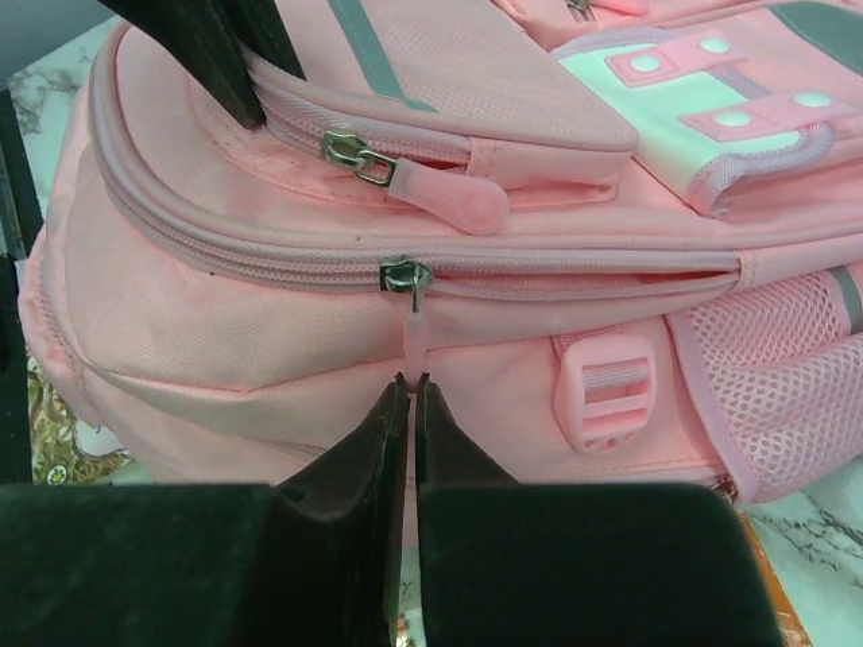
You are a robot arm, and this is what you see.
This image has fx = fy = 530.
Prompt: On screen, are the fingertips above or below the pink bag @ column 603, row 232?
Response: In the photo, the fingertips are below the pink bag @ column 603, row 232.

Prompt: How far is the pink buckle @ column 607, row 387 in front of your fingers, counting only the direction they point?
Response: Close to 1.0 centimetres.

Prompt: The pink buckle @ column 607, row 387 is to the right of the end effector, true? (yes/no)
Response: Yes.

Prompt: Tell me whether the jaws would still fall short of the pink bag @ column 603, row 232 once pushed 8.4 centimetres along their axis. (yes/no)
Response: No.

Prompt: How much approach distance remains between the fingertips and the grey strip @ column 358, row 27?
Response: I'd say 10.1 centimetres.

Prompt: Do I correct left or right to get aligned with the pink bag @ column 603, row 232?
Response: Confirmed: right.

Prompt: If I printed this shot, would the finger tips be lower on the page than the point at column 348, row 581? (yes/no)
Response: No.

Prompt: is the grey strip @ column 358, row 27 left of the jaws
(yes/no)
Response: Yes.

